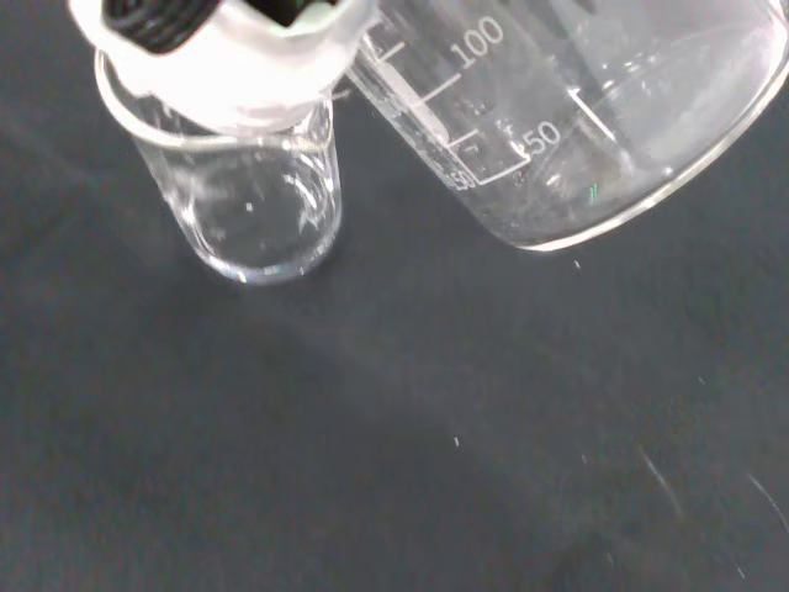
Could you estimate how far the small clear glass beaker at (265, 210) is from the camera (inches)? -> 11 inches.
